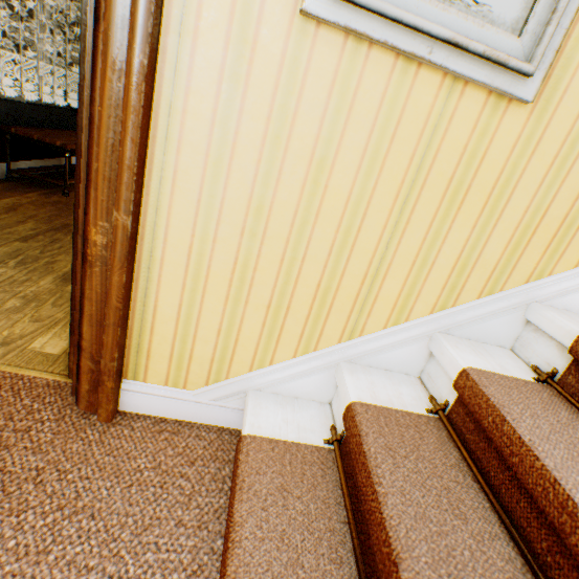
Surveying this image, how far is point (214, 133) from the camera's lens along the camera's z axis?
3.46 feet

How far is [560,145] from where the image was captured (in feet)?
3.61

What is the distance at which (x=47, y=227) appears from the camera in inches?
116

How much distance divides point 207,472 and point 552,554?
1088 mm

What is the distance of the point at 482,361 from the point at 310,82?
3.74 feet

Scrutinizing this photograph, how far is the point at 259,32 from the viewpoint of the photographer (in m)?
0.96

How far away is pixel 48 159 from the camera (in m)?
4.46

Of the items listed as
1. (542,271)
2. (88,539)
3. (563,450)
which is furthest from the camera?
(542,271)

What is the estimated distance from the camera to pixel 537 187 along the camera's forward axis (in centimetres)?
116

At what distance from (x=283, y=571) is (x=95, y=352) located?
38.5 inches

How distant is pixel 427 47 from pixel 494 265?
79cm

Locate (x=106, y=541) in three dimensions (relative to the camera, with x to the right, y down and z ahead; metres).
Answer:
(-0.55, 0.76, 1.03)

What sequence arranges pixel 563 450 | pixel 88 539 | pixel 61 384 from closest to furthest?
pixel 563 450 < pixel 88 539 < pixel 61 384

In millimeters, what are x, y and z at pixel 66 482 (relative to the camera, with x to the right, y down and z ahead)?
(-746, 647, 1157)

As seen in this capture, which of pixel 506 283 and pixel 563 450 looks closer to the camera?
pixel 563 450

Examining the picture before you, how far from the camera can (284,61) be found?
98 centimetres

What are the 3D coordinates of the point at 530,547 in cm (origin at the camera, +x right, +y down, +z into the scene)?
(60, 64, 81)

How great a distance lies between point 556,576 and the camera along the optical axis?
2.42 feet

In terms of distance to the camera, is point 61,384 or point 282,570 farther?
point 61,384

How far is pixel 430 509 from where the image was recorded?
859 millimetres

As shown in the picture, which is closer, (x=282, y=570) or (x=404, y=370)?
(x=282, y=570)

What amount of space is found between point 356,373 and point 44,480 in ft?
3.76

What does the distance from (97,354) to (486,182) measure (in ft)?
5.12
